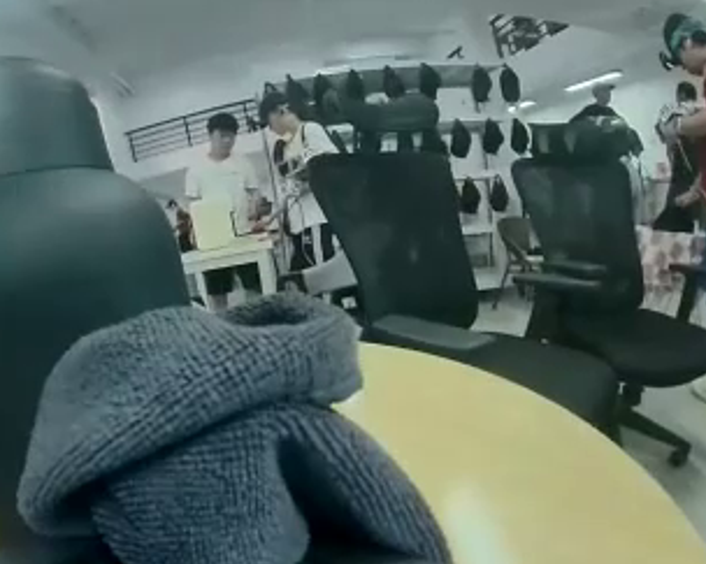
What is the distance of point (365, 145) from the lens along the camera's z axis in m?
1.063

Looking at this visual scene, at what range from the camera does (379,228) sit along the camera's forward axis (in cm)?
100.4

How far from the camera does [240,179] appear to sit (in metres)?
2.288

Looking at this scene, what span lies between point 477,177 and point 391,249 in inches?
86.78

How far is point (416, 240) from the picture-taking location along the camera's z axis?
42.19 inches

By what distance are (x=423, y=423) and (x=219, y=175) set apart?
233.1cm

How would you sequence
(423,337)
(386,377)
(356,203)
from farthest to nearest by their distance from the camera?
(356,203) → (423,337) → (386,377)

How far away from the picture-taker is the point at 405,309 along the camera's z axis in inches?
38.99

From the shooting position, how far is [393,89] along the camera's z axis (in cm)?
261.3

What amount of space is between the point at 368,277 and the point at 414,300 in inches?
6.36

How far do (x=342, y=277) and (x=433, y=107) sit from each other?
2.317 ft

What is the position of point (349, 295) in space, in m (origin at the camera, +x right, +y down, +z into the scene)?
(-0.009, 0.042, 1.113)

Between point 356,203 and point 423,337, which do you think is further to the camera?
point 356,203

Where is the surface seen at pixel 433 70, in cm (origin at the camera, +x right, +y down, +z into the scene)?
(66.5, -152.5, 262.2)

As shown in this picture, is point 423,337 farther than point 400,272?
No

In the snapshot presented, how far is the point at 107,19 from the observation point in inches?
88.55

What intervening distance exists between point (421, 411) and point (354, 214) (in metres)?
0.765

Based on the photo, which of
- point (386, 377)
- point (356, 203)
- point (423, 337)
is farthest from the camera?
point (356, 203)

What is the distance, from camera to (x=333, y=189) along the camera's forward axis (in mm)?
949

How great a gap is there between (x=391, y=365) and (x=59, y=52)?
356.8cm

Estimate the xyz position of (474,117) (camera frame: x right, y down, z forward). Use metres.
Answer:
(0.992, -1.259, 2.849)

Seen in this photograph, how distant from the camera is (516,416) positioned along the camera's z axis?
0.241 meters

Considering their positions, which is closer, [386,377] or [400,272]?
[386,377]
